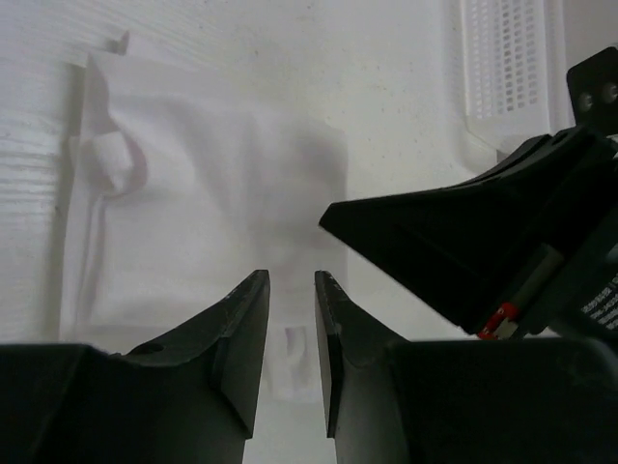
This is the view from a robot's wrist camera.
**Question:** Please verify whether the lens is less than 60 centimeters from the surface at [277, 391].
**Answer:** Yes

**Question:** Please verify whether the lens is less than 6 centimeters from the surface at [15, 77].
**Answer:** No

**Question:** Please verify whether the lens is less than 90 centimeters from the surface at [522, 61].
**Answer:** Yes

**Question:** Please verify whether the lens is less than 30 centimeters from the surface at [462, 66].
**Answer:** No

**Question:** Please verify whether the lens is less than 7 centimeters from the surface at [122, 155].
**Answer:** No

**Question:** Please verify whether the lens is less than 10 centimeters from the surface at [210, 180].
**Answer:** No

